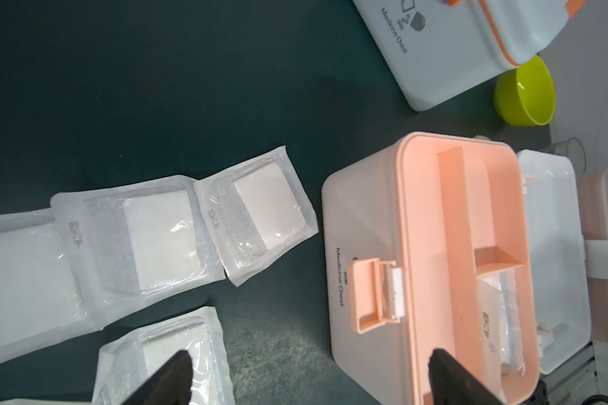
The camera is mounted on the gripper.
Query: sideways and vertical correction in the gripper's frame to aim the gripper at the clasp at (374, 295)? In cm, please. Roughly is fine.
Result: right by 5 cm, then down by 4 cm
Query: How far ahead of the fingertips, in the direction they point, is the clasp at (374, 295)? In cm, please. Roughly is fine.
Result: about 9 cm
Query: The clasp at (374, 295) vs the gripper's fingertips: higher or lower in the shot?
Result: higher
